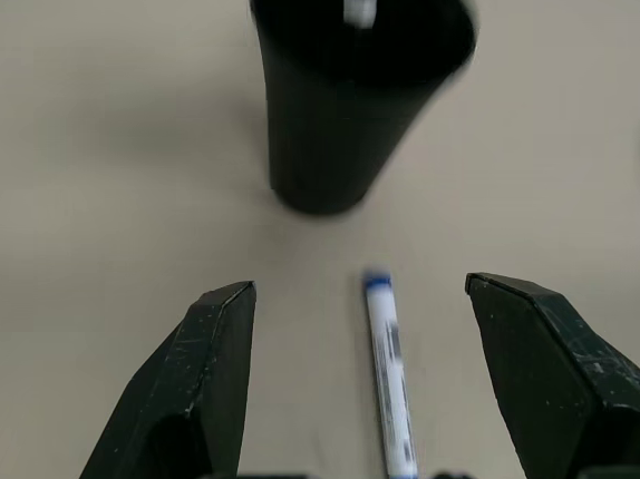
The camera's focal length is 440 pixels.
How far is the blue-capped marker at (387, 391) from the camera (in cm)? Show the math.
Actual size: about 1.5 cm
Endpoints: (376, 393), (406, 389)
Size in pixels = sqrt((406 - 376)^2 + (393 - 389)^2) = 30 px
Distance = focal length * actual size / size in pixels = 440 * 1.5 / 30 = 22.0 cm
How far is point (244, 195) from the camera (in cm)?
25.5
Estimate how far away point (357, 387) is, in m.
0.224
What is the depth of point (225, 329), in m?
0.075
